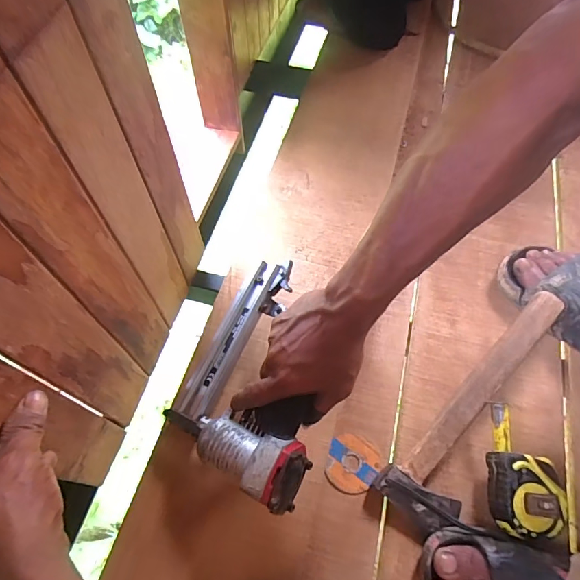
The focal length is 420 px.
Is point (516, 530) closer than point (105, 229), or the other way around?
point (105, 229)

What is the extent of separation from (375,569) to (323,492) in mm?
87

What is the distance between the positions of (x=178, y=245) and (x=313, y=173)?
25.8 centimetres

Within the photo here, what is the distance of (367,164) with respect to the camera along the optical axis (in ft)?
2.231

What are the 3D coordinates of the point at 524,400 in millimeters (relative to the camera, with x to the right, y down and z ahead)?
(287, 135, 517)

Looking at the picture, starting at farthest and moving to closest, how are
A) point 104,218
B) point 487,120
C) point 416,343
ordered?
point 416,343
point 104,218
point 487,120

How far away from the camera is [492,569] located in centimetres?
39.4

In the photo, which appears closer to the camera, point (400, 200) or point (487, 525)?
point (400, 200)

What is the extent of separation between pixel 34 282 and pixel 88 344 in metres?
0.102

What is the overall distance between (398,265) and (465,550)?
0.296 metres

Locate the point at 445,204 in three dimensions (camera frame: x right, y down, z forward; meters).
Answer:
(0.115, -0.063, 0.311)

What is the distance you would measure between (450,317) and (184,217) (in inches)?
14.67

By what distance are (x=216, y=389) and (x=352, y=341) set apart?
0.165m

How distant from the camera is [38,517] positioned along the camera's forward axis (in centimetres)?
25.8

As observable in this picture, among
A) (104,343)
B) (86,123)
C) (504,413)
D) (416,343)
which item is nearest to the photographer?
(86,123)

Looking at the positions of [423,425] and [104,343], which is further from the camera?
[423,425]

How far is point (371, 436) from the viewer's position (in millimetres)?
492

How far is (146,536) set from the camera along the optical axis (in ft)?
1.389

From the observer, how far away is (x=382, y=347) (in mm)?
545

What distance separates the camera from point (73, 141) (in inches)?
11.85

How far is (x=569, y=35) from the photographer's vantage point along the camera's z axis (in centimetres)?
24.7

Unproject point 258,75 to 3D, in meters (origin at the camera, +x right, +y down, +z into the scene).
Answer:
(-0.063, -0.424, 0.829)

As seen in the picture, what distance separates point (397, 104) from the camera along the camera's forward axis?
29.58 inches
